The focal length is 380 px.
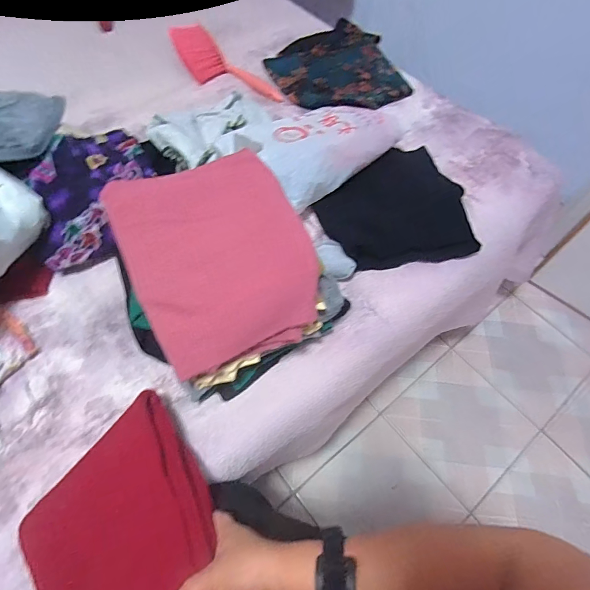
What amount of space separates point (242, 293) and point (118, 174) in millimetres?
381

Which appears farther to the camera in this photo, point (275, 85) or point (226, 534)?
point (275, 85)

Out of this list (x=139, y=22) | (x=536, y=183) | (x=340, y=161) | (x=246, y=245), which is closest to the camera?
(x=246, y=245)

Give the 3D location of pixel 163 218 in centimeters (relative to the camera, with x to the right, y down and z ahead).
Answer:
(-17.8, -10.3, 52.0)

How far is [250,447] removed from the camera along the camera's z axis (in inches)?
22.29

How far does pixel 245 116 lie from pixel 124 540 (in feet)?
2.68

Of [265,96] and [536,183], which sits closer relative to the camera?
[536,183]

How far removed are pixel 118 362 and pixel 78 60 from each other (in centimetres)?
92.0

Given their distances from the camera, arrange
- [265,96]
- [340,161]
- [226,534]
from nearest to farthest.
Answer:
[226,534] < [340,161] < [265,96]

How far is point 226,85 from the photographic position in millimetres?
964

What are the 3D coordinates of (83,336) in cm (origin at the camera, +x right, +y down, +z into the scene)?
(-33.8, 6.7, 61.6)

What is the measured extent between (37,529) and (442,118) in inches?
42.36

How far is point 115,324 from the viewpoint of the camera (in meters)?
0.63

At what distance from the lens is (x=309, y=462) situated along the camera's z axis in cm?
93.8

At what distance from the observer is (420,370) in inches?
41.31

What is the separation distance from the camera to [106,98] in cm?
96.5

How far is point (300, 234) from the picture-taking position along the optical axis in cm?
55.8

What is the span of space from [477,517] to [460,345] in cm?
42.5

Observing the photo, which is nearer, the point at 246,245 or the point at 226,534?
the point at 226,534

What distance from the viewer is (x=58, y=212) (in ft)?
2.14

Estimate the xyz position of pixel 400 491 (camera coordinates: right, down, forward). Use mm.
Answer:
(249, 464, 911)

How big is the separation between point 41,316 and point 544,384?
1185 millimetres

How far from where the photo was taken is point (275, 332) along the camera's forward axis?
52.3 cm
